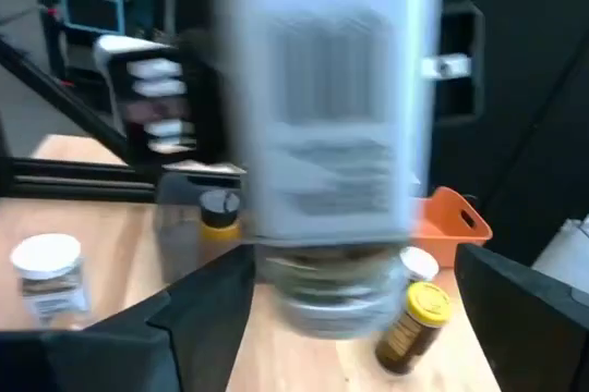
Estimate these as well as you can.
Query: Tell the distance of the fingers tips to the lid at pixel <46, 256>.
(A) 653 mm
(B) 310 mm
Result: (B) 310 mm
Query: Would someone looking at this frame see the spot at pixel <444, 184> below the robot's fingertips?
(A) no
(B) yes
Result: (A) no
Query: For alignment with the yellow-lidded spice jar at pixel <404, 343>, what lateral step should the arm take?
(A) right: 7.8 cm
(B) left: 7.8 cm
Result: (A) right: 7.8 cm
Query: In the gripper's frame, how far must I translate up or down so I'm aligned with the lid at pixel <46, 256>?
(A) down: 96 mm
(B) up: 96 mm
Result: (A) down: 96 mm
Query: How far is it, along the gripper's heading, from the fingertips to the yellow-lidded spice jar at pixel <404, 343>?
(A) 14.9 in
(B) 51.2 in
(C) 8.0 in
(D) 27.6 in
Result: (C) 8.0 in
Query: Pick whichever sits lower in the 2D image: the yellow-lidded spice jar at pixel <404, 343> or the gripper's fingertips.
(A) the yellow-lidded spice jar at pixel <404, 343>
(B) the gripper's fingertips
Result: (A) the yellow-lidded spice jar at pixel <404, 343>
